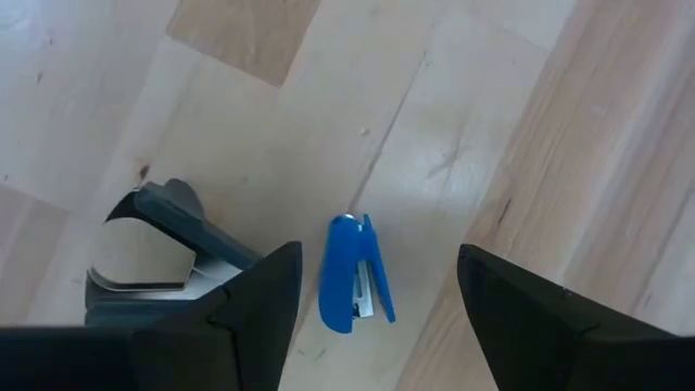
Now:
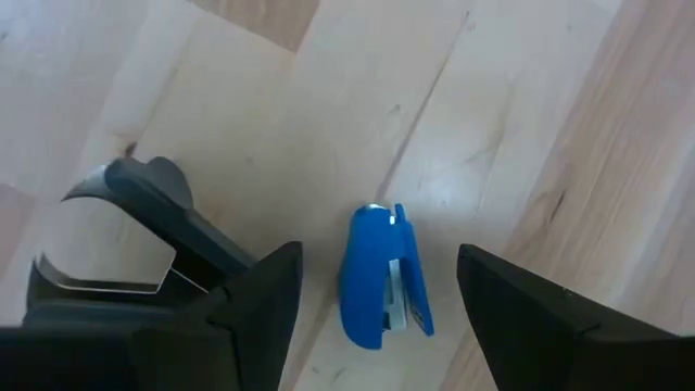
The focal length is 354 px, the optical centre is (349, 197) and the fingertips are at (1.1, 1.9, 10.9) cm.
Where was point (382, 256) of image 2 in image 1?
[352, 257]
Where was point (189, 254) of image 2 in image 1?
[206, 256]
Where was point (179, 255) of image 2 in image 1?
[199, 257]
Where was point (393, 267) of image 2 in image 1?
[361, 267]
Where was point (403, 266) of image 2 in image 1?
[369, 266]
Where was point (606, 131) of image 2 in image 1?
[545, 150]
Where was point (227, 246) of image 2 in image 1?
[236, 246]
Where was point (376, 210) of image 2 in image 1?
[348, 219]
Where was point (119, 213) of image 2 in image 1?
[150, 228]
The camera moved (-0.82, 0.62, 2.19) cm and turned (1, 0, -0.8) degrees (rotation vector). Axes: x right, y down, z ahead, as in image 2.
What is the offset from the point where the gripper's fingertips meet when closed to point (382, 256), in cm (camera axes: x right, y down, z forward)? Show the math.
In image 1: (352, 257)
Lens distortion: small
Without the rotation = (352, 257) rotated by (-1, 0, 0.8) degrees = (351, 263)
Parallax in x = 351 − 382 = -31 px
Pixels from centre = 351 − 349 = 2 px
Depth = (focal length × move right − pixels from centre × move ahead) ÷ parallax = (354 × (-0.82) − 2 × 2.19) ÷ (-31) = (-290.28 − 4.38) ÷ (-31) = -294.66 ÷ (-31) = 9.5 cm
Right of the camera = (x − centre x) × depth ÷ focal length = (382 − 349) × 9.5 ÷ 354 = 0.9 cm
Down from the camera = (y − centre y) × depth ÷ focal length = (256 − 197) × 9.5 ÷ 354 = 1.6 cm
Offset = (right, down, depth) − fingertips = (0.9, 1.6, 9.5) − (1.1, 1.9, 10.9) = (-0.2, -0.3, -1.4) cm
Would closing now pinch that exact spot? yes
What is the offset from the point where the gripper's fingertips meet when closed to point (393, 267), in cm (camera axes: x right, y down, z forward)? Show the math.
In image 1: (361, 267)
Lens distortion: small
Without the rotation = (361, 267) rotated by (-1, 0, 0.8) degrees = (360, 274)
Parallax in x = 360 − 393 = -33 px
Pixels from centre = 360 − 349 = 11 px
Depth = (focal length × move right − pixels from centre × move ahead) ÷ parallax = (354 × (-0.82) − 11 × 2.19) ÷ (-33) = (-290.28 − 24.09) ÷ (-33) = -314.37 ÷ (-33) = 9.5 cm
Right of the camera = (x − centre x) × depth ÷ focal length = (393 − 349) × 9.5 ÷ 354 = 1.2 cm
Down from the camera = (y − centre y) × depth ÷ focal length = (267 − 197) × 9.5 ÷ 354 = 1.9 cm
Offset = (right, down, depth) − fingertips = (1.2, 1.9, 9.5) − (1.1, 1.9, 10.9) = (0.1, 0.0, -1.4) cm
Would closing now pinch that exact spot? yes
